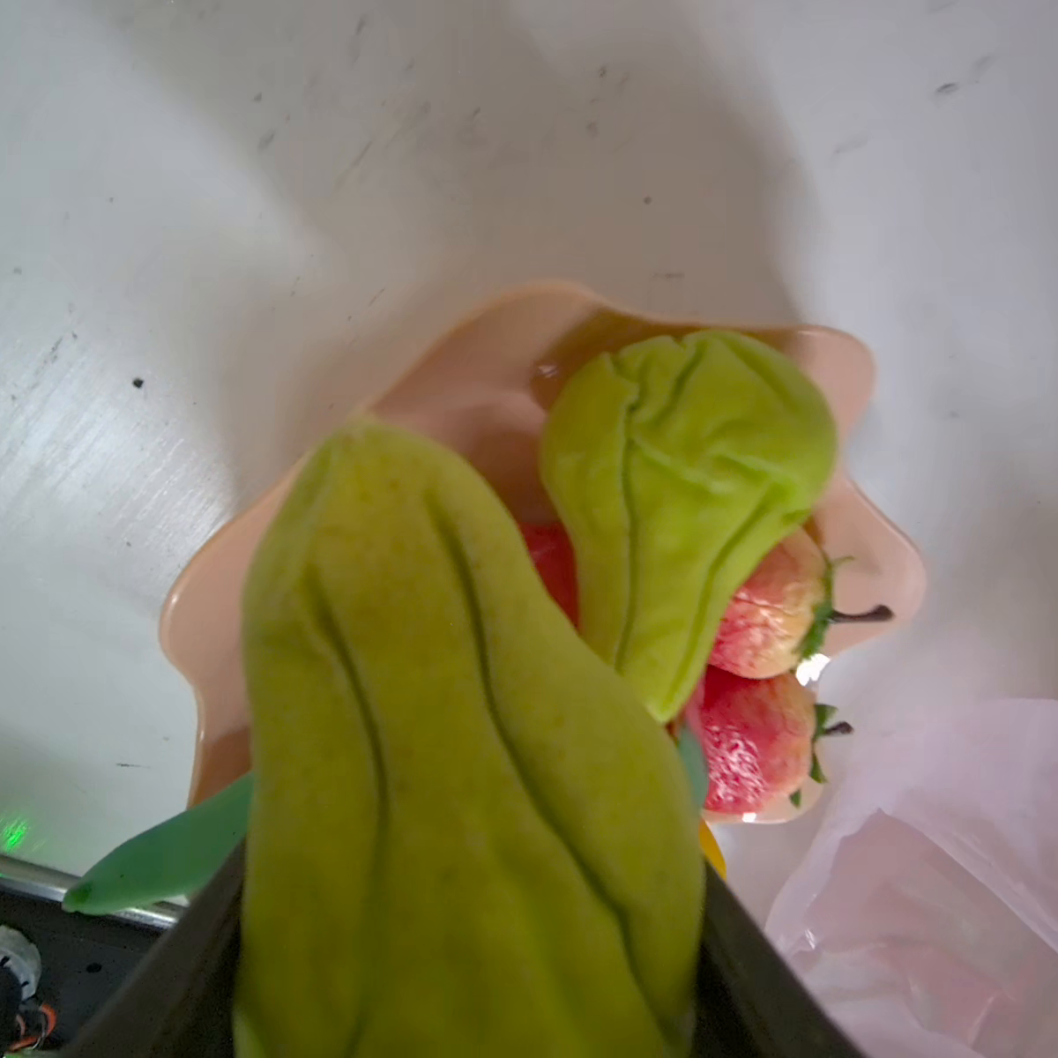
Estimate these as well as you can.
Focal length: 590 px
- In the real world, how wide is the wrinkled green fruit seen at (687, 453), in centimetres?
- 5.7cm
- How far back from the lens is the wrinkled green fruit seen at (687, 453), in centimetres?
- 12.6cm
